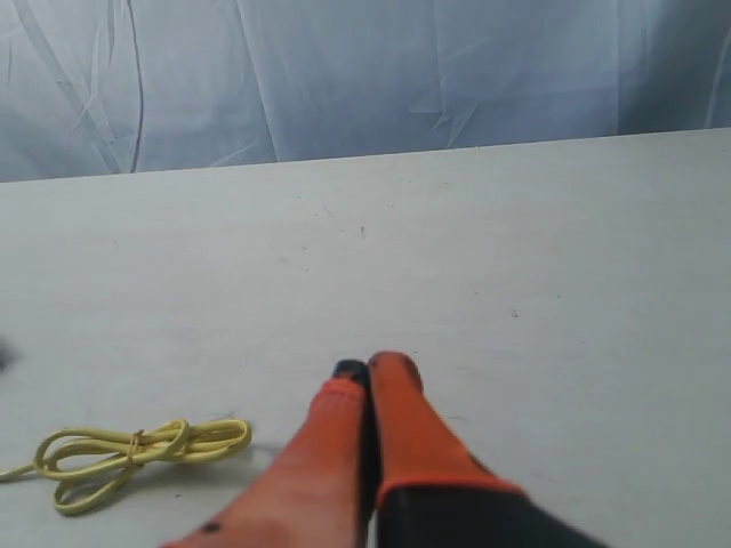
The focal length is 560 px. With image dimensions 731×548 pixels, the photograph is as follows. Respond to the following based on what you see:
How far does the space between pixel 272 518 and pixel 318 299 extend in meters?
0.393

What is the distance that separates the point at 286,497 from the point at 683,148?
65.3 cm

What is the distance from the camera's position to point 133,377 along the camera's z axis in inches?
15.97

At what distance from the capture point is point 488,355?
381mm

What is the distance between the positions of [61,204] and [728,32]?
814 mm

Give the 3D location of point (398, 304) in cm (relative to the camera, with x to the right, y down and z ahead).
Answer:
(2.6, 4.2, 43.8)

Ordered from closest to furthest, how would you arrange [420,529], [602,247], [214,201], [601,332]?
[420,529]
[601,332]
[602,247]
[214,201]

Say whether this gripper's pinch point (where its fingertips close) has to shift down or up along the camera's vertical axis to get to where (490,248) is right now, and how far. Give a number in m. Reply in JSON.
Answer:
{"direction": "up", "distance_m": 0.035}

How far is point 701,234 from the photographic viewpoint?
469 mm

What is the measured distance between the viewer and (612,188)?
1.803ft

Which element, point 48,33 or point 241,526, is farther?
point 48,33

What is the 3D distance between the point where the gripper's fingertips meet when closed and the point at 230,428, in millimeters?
234

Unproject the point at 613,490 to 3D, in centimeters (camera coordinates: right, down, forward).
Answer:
(12.7, 12.3, 29.0)

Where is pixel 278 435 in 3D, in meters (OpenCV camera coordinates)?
(-0.053, 0.113, 0.345)

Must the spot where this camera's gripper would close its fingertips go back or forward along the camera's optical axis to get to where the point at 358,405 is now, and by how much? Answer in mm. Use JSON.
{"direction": "back", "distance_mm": 25}

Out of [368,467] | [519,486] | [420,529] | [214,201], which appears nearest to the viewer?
[420,529]

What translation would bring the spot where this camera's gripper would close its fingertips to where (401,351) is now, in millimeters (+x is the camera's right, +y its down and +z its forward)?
(25, 37, 274)

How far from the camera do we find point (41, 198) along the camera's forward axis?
700 millimetres

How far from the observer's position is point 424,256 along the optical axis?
0.492 meters

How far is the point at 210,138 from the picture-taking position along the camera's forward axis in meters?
0.826

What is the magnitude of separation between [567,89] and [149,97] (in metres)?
0.570

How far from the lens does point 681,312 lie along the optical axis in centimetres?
39.4

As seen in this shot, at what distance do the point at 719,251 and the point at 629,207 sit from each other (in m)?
0.090

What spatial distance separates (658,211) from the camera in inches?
19.95

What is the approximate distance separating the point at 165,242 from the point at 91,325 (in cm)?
12.8

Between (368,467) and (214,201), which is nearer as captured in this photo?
(368,467)
